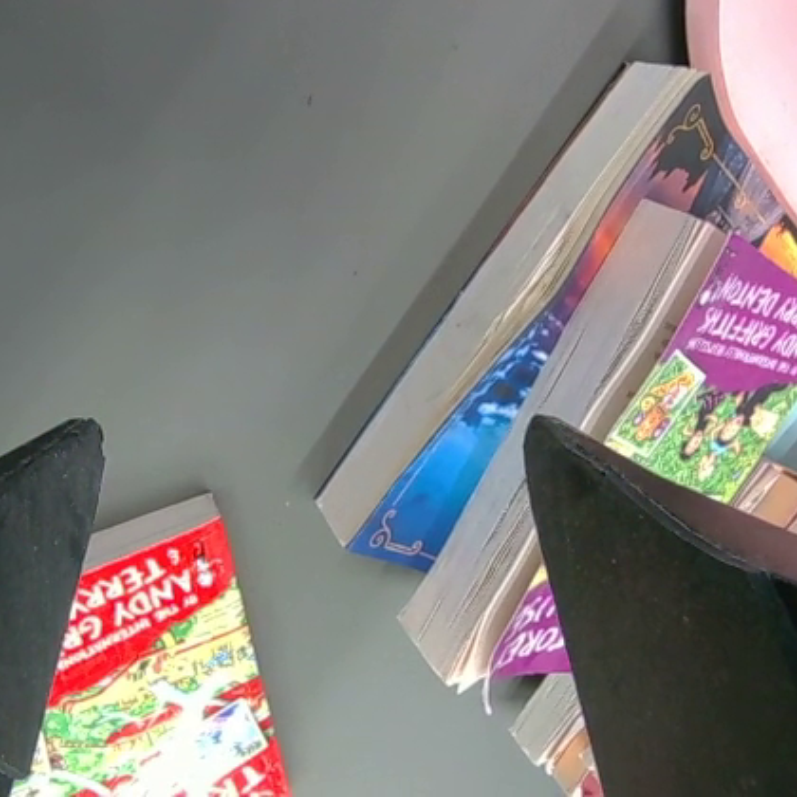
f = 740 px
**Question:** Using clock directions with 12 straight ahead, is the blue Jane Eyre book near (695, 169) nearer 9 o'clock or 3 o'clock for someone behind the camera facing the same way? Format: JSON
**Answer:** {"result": "3 o'clock"}

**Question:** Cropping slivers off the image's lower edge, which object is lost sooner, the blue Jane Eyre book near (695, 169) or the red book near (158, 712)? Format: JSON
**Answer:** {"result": "the red book"}

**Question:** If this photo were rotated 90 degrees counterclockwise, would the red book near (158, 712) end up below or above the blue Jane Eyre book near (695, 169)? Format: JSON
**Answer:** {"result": "below"}

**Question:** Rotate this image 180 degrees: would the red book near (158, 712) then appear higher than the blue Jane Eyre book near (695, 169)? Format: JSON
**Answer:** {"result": "yes"}

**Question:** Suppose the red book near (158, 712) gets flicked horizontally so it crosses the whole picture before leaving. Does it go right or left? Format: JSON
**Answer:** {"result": "right"}

